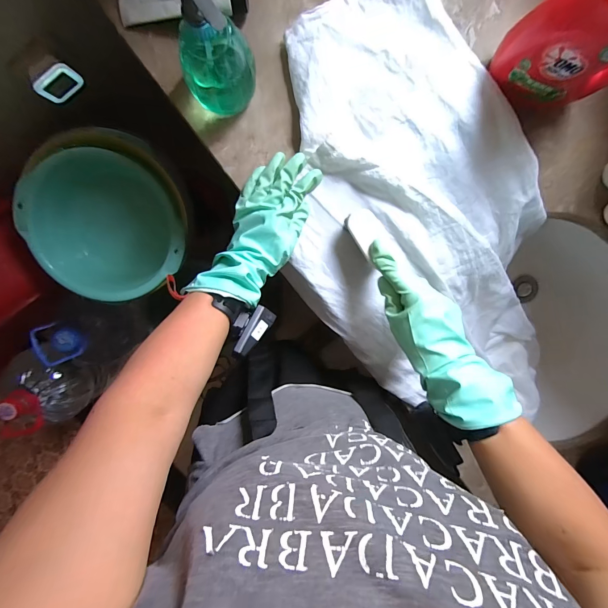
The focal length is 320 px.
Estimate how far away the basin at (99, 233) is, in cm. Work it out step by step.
Edges: (13, 221), (185, 221)
Real size ≈ 35.9 cm
Apparent size = 185 - 13 = 172 px
Depth = focal length · real size / apparent size = 320 · 35.9 / 172 = 66.8 cm
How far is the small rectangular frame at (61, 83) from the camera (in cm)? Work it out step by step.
Edges: (43, 98), (72, 68)
Real size ≈ 7.1 cm
Apparent size = √((72 - 43)² + (98 - 68)²) = 42 px
Depth = focal length · real size / apparent size = 320 · 7.1 / 42 = 54.1 cm
